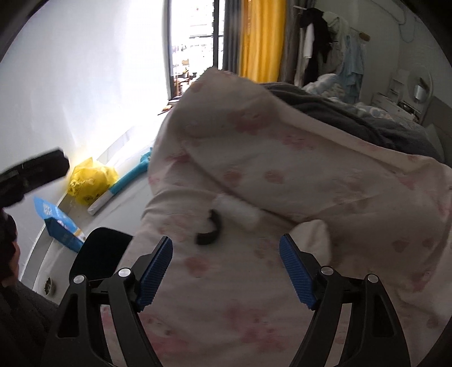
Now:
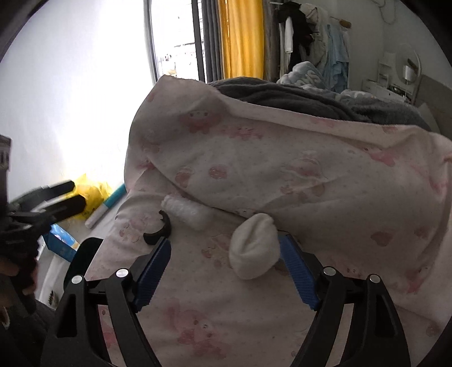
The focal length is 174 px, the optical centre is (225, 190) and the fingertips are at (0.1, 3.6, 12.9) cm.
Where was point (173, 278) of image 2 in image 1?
[230, 278]
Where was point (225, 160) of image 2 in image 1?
[281, 166]
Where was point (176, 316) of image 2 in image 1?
[238, 316]
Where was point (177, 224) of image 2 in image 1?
[227, 224]
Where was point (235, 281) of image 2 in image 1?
[287, 280]
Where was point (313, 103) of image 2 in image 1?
[352, 122]
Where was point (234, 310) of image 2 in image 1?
[291, 305]
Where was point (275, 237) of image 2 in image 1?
[329, 241]
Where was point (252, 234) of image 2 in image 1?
[313, 238]
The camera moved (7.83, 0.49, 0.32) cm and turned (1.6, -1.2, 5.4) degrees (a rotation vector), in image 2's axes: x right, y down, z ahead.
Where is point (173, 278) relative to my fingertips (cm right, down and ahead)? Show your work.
Match in image 1: (230, 278)
Lens distortion: too large to triangulate
Depth by eye ≈ 17.4 cm
Right of the camera ≈ -6.0 cm
Down from the camera ≈ 10.1 cm
Offset = (right, down, depth) − fingertips = (-6.0, 10.1, 17.4) − (0.1, 3.6, 12.9) = (-6.1, 6.5, 4.5) cm
Is that point where the fingertips would close? no
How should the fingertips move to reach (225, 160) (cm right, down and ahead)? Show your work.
Match in image 1: (281, 166)
Lens distortion: small
With the camera's turn undone = (281, 166) rotated by (-1.6, 1.2, -5.4) degrees = (283, 165)
Disparity in x = 283 − 225 = 58 px
Pixels from centre = 283 − 225 = 58 px
Depth = (focal length × move right − pixels from centre × move ahead) / disparity = (174 × 7.83 − 58 × 0.32) / 58 = (1362.42 − 18.56) / 58 = 1343.86 / 58 = 23.2 cm
Right of the camera = (x − centre x) × depth / focal length = (225 − 225) × 23.2 / 174 = 0.0 cm
Down from the camera = (y − centre y) × depth / focal length = (160 − 190) × 23.2 / 174 = -4.0 cm
Offset = (right, down, depth) − fingertips = (0.0, -4.0, 23.2) − (0.1, 3.6, 12.9) = (-0.1, -7.6, 10.3) cm
Is that point where the fingertips would close? no
